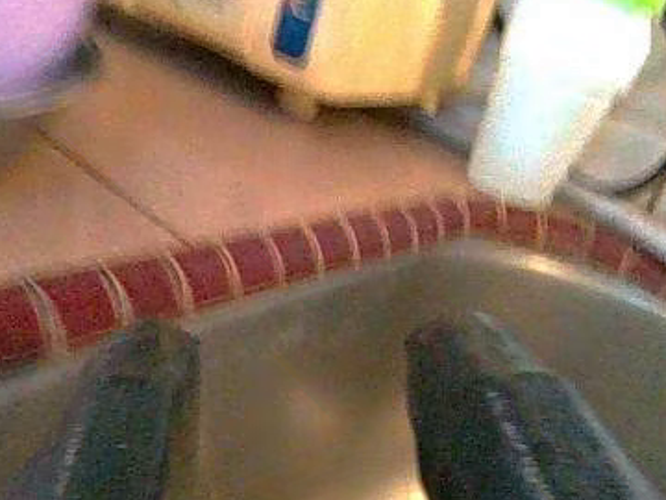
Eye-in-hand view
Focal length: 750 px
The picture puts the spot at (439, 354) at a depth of 9 cm.
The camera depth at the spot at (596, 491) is 6 cm.
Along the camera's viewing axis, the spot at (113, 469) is 6 cm out.
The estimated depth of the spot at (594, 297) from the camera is 31 cm.
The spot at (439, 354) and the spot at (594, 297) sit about 24 cm from each other.
